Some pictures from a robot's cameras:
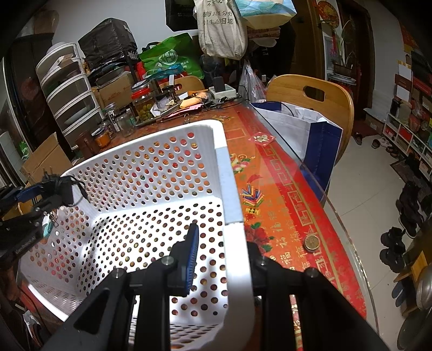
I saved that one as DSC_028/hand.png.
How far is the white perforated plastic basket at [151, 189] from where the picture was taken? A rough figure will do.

241 millimetres

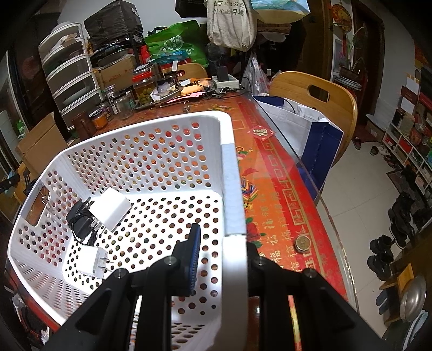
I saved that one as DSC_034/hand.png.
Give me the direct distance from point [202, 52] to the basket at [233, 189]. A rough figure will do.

1182 millimetres

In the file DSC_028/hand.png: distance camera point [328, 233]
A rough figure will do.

178 millimetres

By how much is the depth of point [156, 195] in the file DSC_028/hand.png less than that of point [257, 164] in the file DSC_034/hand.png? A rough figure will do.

41 millimetres

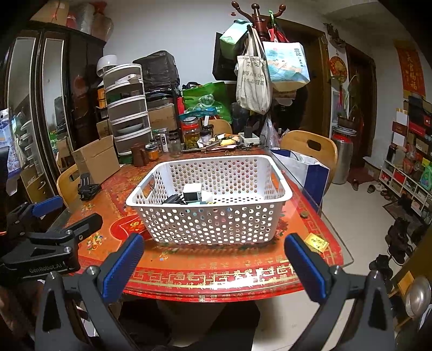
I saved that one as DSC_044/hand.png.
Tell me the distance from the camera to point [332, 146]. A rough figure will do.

592 millimetres

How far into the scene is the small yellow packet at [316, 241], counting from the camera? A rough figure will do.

303 millimetres

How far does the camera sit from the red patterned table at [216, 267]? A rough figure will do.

292 millimetres

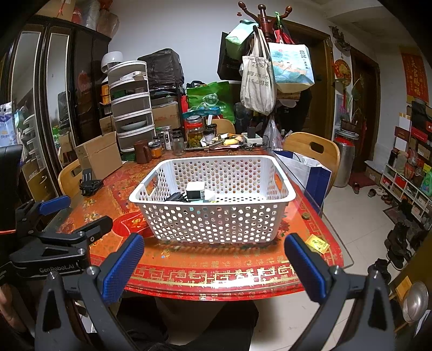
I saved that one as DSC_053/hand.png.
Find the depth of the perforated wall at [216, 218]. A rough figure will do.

281 millimetres

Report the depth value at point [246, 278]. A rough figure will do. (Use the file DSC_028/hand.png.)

61 millimetres

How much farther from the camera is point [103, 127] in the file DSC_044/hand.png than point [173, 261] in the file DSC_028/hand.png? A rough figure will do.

1081 millimetres

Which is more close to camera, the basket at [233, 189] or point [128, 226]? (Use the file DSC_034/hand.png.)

The basket at [233, 189]

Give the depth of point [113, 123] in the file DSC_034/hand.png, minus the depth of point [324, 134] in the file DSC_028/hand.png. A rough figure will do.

160 millimetres

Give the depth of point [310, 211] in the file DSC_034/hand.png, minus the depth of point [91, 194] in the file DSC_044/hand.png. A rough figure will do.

-355 millimetres

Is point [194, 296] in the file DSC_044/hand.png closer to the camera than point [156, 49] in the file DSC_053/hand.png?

Yep

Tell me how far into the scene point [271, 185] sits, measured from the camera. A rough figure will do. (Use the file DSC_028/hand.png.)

261 millimetres

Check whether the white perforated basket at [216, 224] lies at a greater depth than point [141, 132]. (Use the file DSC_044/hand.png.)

Nope

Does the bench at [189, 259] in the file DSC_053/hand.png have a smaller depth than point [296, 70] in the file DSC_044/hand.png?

Yep

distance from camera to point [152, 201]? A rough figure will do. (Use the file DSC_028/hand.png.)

257 millimetres

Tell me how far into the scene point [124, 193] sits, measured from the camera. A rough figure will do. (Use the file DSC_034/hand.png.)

256 millimetres

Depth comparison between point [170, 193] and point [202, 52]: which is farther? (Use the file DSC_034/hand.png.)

Point [202, 52]

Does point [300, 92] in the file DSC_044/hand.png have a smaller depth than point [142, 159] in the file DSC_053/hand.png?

Nope

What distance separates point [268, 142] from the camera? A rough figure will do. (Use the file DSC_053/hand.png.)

1056 millimetres

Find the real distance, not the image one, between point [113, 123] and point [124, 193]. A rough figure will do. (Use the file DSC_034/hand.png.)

501 millimetres

